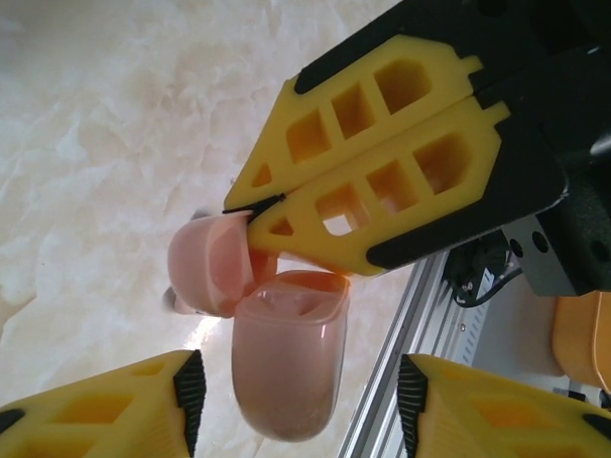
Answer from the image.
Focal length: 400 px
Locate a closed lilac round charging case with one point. I don't see the closed lilac round charging case anywhere in the frame.
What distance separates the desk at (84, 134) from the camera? ~21.3 centimetres.
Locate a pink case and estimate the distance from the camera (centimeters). (285, 356), 7.5 centimetres
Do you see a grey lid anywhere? No.
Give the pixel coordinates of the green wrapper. I can't tell, because I don't see any green wrapper.
